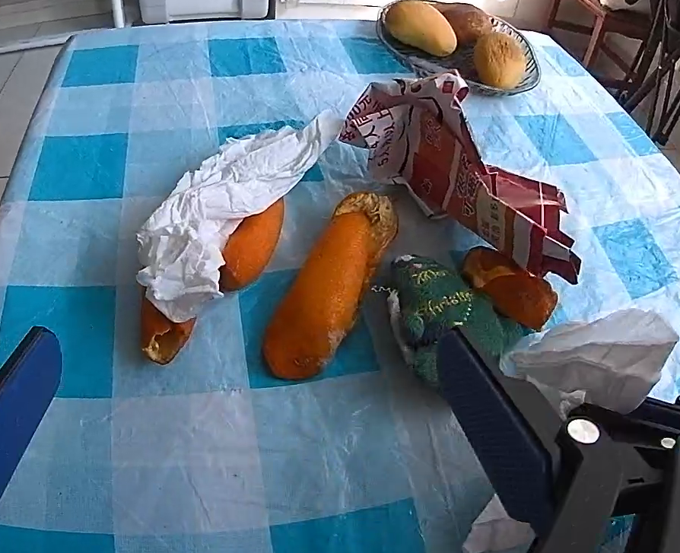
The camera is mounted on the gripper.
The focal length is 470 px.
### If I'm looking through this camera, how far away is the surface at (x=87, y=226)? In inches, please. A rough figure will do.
It's about 8 inches away.

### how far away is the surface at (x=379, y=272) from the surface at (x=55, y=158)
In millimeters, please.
I'd say 197 millimeters.

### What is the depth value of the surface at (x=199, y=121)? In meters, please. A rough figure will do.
It's about 0.28 meters away.

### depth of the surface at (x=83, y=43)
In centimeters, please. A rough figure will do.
About 31 centimeters from the camera.

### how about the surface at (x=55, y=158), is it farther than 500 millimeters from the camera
No.

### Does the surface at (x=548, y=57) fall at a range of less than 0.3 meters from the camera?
No.

